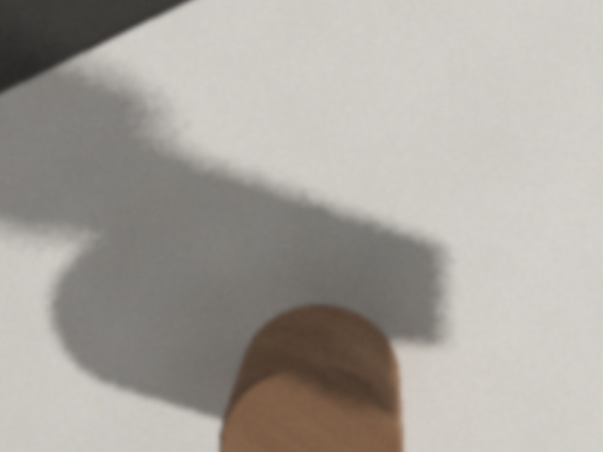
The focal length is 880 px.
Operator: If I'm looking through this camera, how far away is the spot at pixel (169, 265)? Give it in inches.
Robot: approximately 5.8 inches
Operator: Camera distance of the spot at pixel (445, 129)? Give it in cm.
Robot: approximately 13.7 centimeters
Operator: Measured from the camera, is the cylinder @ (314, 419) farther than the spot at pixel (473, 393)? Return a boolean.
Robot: false
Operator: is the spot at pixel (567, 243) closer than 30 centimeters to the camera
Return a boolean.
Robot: true
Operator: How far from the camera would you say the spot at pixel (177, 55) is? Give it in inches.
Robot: approximately 5.4 inches
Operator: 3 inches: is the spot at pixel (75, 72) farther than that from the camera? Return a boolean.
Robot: true
